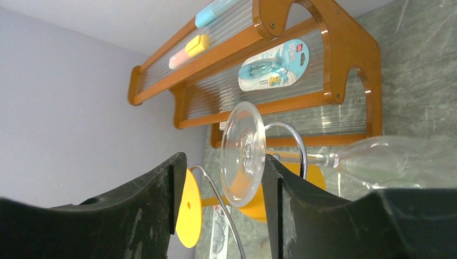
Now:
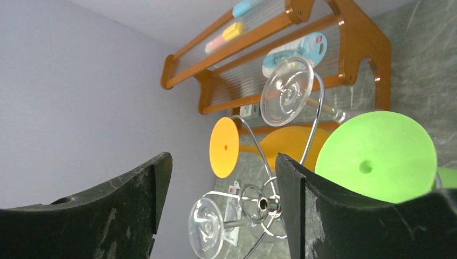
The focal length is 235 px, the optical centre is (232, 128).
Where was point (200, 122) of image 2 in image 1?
[177, 137]
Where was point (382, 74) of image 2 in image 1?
[372, 84]
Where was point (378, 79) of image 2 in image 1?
[368, 91]
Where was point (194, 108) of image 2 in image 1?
[169, 122]
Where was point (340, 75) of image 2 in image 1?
[326, 93]
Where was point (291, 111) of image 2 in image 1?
moved
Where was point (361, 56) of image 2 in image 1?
[348, 68]
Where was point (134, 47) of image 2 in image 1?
[96, 58]
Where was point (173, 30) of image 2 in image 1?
[139, 37]
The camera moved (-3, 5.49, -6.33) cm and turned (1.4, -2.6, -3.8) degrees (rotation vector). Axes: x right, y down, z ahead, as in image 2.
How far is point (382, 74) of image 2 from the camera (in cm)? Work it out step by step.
Match in image 1: (372, 84)
Lens distortion: small
Without the rotation = (372, 84) rotated by (-1.4, 2.6, 3.8) degrees = (389, 99)
Disparity in y = 99 − 74 = 25 px
Pixels from centre = 99 − 128 = -29 px
Depth = (focal length × move down − pixels from centre × move ahead) ÷ disparity = (235 × 5.49 − (-29) × (-6.33)) ÷ 25 = (1290.15 − 183.57) ÷ 25 = 1106.58 ÷ 25 = 44.3 cm
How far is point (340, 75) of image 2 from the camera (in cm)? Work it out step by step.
Match in image 1: (326, 93)
Lens distortion: small
Without the rotation = (326, 93) rotated by (-1.4, 2.6, 3.8) degrees = (340, 105)
Disparity in y = 105 − 75 = 30 px
Pixels from centre = 105 − 128 = -23 px
Depth = (focal length × move down − pixels from centre × move ahead) ÷ disparity = (235 × 5.49 − (-23) × (-6.33)) ÷ 30 = (1290.15 − 145.59) ÷ 30 = 1144.56 ÷ 30 = 38.2 cm
